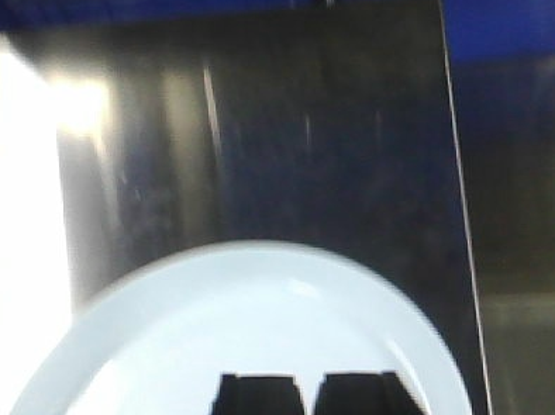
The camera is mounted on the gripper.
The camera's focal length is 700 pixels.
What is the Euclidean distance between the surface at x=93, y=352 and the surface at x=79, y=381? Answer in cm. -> 1.4
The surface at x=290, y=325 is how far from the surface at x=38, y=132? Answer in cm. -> 21.9
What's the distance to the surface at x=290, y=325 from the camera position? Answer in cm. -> 30.3
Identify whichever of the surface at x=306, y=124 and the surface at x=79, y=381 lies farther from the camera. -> surface at x=306, y=124
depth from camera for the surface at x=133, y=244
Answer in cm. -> 36.0
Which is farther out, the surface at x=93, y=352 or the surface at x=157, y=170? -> surface at x=157, y=170
